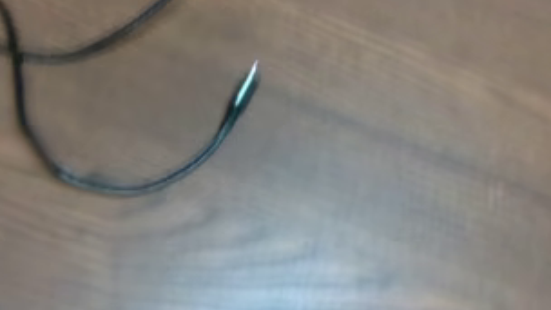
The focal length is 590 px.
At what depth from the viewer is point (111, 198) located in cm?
33.8

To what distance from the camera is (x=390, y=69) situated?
40.7cm

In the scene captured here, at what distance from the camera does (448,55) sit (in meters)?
0.422

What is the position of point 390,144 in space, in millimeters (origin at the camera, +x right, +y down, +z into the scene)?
(76, -8, 387)

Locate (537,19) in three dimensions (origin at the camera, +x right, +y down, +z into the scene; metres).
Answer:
(0.207, -0.107, 0.454)

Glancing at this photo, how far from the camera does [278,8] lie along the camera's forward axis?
0.405m

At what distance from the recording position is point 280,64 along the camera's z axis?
39.0 cm

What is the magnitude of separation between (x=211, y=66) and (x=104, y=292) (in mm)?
151

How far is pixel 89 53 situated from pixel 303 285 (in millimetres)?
192

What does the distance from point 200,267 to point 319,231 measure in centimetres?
7.4

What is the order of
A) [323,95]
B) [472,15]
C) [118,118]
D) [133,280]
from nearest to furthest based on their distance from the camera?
[133,280] → [118,118] → [323,95] → [472,15]

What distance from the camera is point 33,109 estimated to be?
345 millimetres

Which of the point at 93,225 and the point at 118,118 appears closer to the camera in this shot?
the point at 93,225

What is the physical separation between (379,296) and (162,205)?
13.7 cm

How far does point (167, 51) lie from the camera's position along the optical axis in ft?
1.233

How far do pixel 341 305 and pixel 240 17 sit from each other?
0.197m

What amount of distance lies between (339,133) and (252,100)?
0.197 ft

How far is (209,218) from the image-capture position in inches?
13.61

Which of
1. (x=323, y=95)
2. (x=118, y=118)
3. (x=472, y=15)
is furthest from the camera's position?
(x=472, y=15)

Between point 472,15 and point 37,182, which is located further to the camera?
point 472,15

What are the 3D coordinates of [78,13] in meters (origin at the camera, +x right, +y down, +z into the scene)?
(-0.126, -0.091, 0.372)

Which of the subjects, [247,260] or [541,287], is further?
[541,287]

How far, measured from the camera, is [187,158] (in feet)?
1.163
